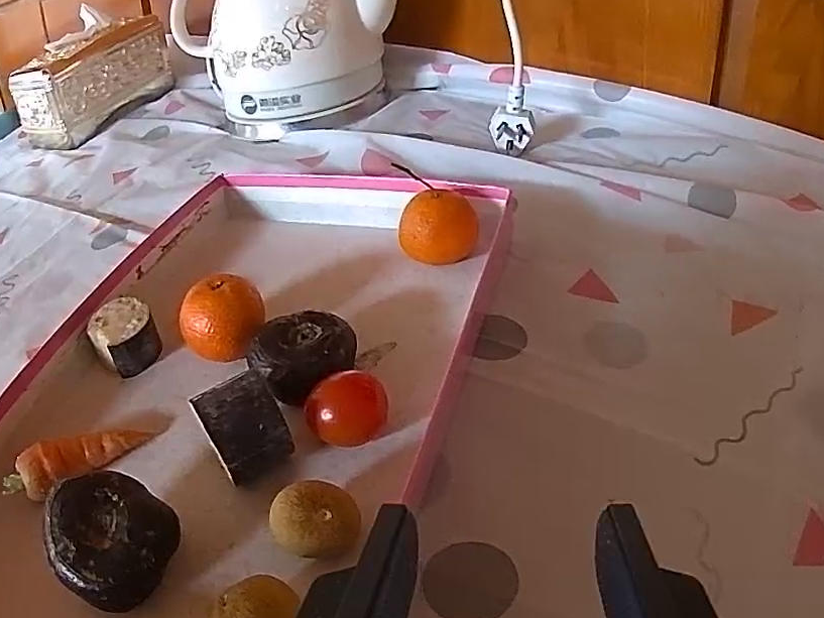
<question>Tracing a straight line with your finger from the red tomato located at 347,409 toward the carrot, do you move right or left?</question>
<answer>left</answer>
<question>If the photo were cut vertically halfway between the dark round fruit located at 112,536 and the red tomato located at 347,409, would the red tomato located at 347,409 be on the left or right piece?</question>
<answer>right</answer>
